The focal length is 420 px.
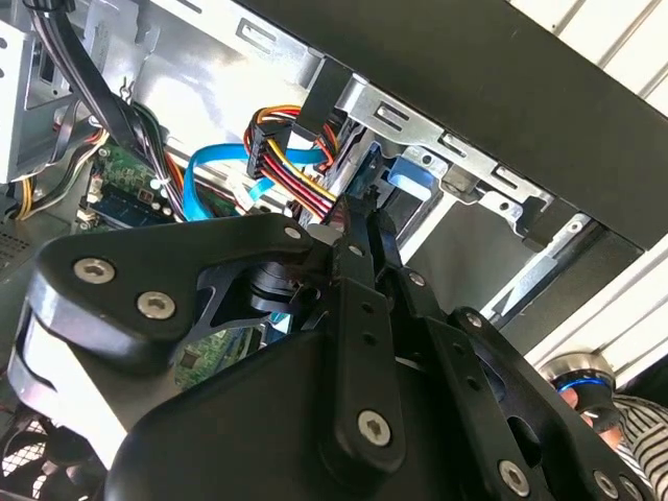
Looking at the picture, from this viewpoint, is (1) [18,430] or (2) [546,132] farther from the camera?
(1) [18,430]

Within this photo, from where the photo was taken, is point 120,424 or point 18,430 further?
point 18,430

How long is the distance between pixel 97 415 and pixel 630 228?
0.533 feet

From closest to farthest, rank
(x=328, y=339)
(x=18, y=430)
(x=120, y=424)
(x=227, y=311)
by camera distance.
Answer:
(x=120, y=424) < (x=328, y=339) < (x=227, y=311) < (x=18, y=430)

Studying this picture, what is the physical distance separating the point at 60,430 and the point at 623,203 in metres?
0.418

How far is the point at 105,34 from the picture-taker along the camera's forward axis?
0.224 m

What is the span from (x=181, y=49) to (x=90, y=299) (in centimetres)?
26.6

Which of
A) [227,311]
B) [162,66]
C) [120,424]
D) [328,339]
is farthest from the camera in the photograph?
[162,66]

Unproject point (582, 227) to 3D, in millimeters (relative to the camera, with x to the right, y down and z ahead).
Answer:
(91, -7, 148)

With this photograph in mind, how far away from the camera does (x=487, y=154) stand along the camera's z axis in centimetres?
13.4

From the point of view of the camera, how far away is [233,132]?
31.0cm

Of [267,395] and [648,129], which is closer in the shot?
[267,395]

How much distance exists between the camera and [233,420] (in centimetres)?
6.4

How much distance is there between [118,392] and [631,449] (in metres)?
0.746

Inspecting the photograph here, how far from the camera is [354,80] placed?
0.126m

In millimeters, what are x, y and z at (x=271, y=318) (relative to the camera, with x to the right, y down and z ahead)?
(-17, 20, 118)

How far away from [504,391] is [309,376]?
0.057m

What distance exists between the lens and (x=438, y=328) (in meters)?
0.103

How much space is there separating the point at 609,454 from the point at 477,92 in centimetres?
9.8

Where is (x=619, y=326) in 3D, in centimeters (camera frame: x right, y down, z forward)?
(26.8, 7.4, 38.2)

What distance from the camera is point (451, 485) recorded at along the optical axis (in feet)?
0.231

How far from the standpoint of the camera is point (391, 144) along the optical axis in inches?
5.93

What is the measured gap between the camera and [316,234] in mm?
130
